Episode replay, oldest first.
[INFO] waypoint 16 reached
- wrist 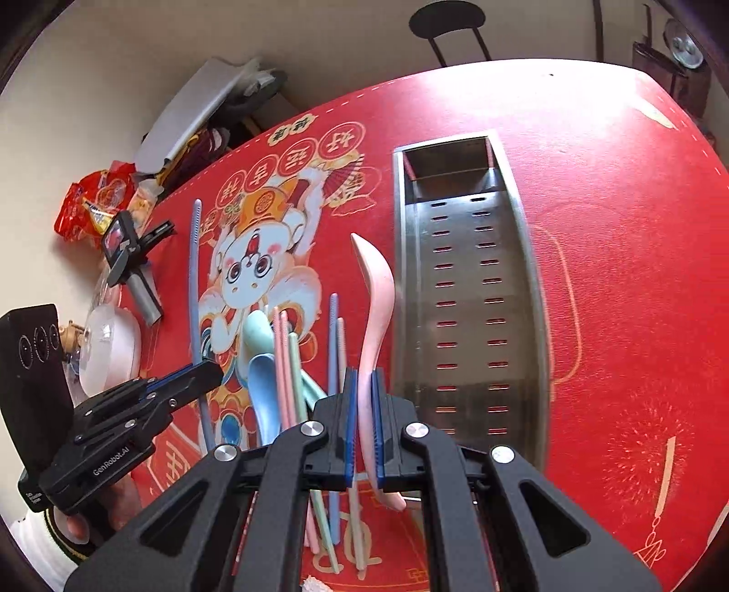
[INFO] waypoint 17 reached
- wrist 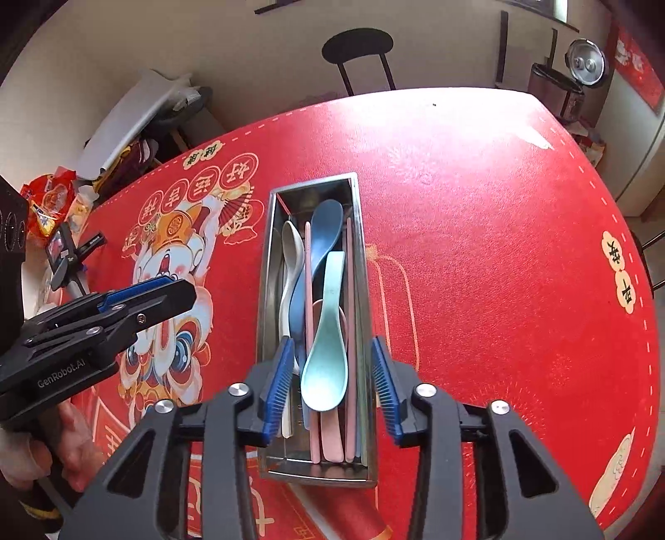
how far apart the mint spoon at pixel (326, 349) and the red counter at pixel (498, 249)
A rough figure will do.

20 cm

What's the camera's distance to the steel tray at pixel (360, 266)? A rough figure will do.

21 cm

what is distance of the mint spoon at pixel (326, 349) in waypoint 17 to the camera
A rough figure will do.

21 cm

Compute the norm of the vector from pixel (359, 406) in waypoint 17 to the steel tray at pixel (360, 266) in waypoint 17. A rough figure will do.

12 cm

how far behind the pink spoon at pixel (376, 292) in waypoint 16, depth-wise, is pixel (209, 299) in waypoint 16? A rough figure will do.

21 cm

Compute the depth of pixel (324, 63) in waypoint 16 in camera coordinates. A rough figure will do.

80 cm

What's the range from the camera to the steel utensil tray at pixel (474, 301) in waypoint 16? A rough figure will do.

20 cm

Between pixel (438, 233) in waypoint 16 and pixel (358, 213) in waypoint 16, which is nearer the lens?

pixel (438, 233) in waypoint 16

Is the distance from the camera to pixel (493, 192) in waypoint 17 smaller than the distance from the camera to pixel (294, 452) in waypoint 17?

no

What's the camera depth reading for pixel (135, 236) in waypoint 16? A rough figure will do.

36 cm

